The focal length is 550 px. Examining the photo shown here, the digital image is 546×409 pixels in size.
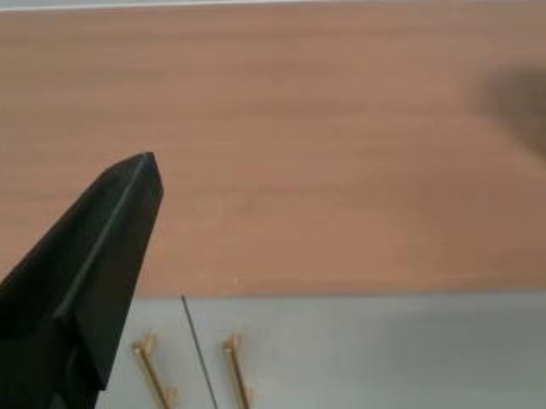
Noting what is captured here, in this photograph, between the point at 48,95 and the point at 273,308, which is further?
the point at 48,95

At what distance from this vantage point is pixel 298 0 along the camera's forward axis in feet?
2.967

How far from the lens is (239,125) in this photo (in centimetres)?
61.9

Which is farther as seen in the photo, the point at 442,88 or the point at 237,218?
the point at 442,88

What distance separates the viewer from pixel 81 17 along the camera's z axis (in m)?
0.903

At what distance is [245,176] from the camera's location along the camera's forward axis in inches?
21.53

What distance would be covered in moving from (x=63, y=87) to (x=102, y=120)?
112 millimetres

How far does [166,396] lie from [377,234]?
0.293 meters

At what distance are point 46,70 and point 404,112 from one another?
482mm

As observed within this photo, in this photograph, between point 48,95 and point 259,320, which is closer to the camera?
point 259,320

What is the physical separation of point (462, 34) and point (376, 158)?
337 millimetres

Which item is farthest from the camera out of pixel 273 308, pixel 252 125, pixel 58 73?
pixel 58 73

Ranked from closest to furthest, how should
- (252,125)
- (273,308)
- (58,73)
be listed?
(273,308) → (252,125) → (58,73)

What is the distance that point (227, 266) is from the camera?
0.456 metres

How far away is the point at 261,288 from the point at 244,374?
15.4 centimetres

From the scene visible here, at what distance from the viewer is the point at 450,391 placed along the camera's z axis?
22.59 inches

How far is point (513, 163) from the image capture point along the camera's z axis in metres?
0.529

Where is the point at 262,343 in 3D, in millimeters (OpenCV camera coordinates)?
(-9, 129, 518)

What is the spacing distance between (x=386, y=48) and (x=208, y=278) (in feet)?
1.498

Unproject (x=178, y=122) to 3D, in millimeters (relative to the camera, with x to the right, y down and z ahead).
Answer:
(-106, -93, 635)

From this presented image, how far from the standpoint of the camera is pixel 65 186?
0.558 metres

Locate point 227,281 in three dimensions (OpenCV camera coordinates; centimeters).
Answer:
(-3.6, 6.1, 44.5)

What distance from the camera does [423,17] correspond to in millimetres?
825
